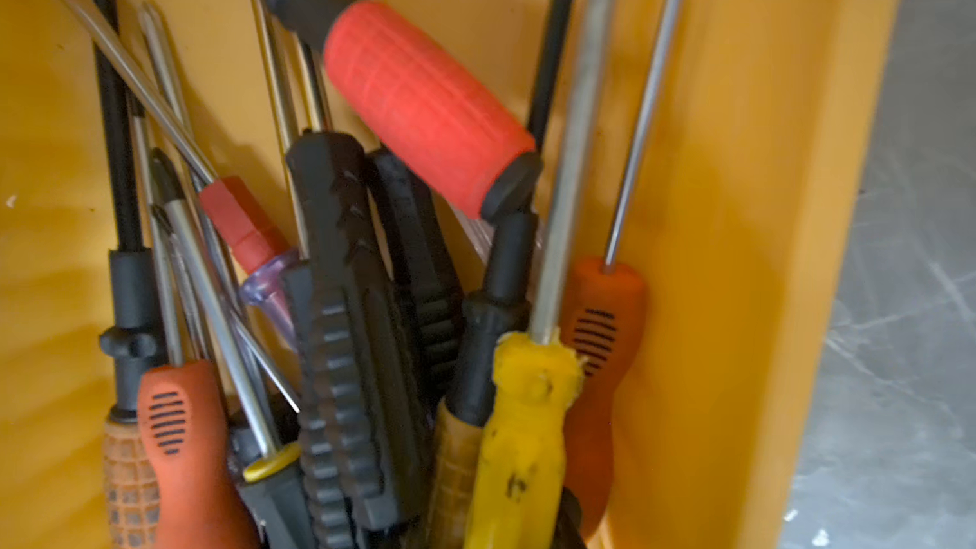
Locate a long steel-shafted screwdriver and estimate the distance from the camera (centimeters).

(513,467), 7.3 cm

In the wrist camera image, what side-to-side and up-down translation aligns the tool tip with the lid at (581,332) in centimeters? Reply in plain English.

The camera can't see the lid from here.

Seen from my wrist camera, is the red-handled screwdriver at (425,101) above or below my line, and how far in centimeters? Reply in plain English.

Approximately 8.1 cm up.

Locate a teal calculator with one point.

I don't see a teal calculator.

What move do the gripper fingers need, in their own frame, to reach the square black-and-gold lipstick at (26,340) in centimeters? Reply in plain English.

I can't see the square black-and-gold lipstick here.

